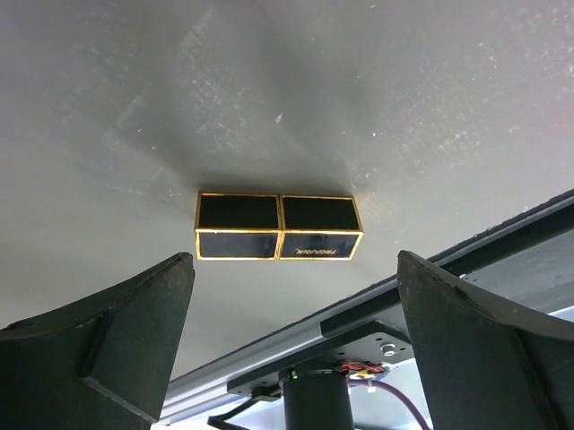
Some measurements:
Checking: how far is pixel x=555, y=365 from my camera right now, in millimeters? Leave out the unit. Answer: 57
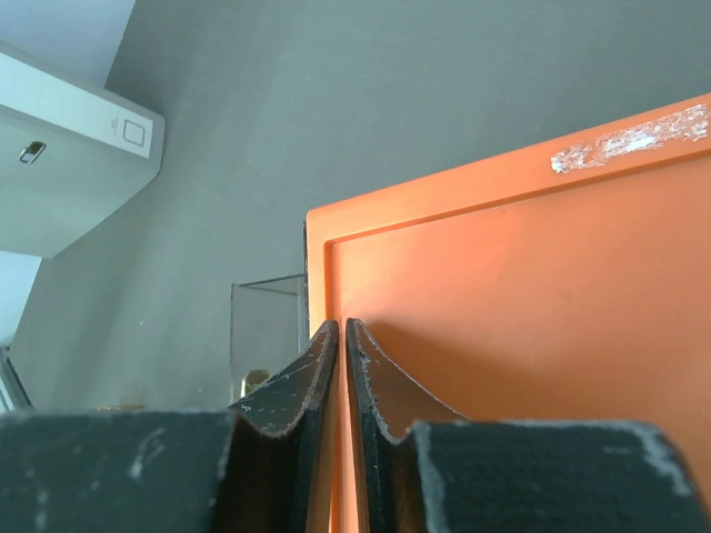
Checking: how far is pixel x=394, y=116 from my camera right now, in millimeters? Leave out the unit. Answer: 314
